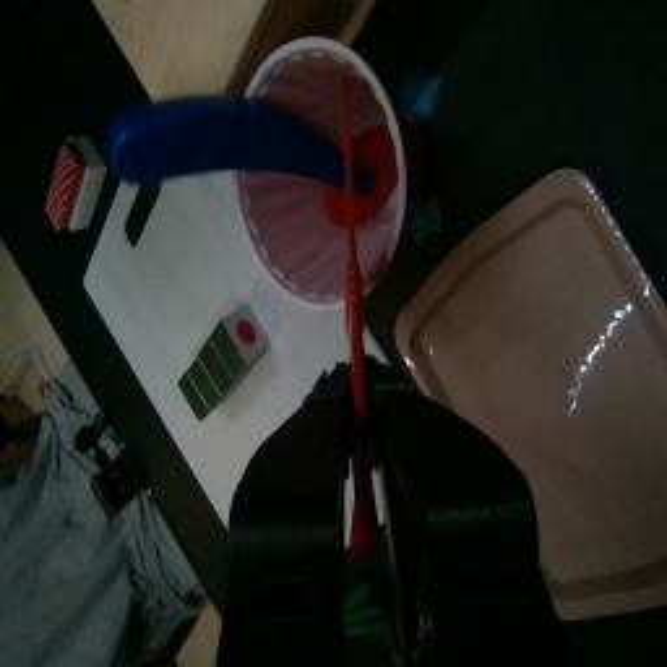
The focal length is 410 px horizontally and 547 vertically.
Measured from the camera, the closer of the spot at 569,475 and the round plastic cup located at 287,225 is the round plastic cup located at 287,225.
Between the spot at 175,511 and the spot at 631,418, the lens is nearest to the spot at 631,418.
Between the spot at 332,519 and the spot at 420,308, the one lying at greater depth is the spot at 420,308.
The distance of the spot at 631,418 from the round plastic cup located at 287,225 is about 0.23m.
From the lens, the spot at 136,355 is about 0.46m away.
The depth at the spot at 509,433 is 0.29m.
